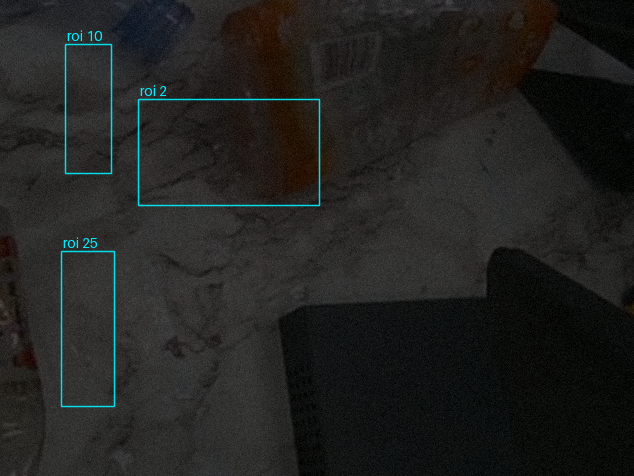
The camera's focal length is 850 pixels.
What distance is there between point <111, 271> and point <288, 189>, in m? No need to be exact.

0.08 m or so.

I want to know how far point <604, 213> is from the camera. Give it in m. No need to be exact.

I'd estimate 0.47 m.

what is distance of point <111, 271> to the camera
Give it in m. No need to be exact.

About 0.33 m from the camera.

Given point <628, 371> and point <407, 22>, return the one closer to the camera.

Point <628, 371>.

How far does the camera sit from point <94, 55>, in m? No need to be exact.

Approximately 0.36 m.

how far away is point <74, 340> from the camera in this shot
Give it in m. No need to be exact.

Looks like 0.32 m.

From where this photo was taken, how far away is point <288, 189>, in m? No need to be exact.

0.36 m or so.

